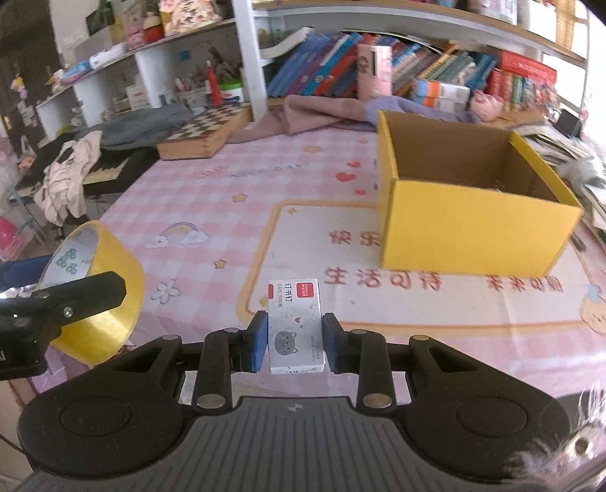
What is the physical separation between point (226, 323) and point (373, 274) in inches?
6.82

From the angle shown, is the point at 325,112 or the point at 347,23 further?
the point at 347,23

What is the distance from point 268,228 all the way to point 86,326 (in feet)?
0.968

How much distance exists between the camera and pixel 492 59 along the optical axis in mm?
493

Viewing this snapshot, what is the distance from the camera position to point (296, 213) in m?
0.409

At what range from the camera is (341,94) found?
69.6cm

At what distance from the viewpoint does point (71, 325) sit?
0.109m

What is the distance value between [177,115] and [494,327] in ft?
2.728

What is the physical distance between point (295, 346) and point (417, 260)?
0.224 meters

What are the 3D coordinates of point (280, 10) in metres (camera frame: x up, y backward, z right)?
(0.680, -0.577, -0.036)

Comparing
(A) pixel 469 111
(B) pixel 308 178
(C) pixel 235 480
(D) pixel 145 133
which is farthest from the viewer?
(D) pixel 145 133

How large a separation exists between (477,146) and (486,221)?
0.221 metres

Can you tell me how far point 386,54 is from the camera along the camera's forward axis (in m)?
0.527

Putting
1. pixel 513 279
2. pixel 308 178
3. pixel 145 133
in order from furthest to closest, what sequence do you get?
pixel 145 133 → pixel 308 178 → pixel 513 279

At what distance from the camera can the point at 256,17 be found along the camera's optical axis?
0.542 meters

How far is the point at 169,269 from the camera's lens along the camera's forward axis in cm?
35.5

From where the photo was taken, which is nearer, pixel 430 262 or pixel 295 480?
pixel 295 480

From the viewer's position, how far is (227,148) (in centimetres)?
61.2

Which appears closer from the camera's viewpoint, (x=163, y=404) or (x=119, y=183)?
(x=163, y=404)

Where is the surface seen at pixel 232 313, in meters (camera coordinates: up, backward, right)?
(-0.066, -0.299, -0.067)

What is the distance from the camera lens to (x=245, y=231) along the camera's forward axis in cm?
39.2

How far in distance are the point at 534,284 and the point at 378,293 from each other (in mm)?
224

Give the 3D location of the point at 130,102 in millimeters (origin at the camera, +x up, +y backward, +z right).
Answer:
(577, -842, -628)
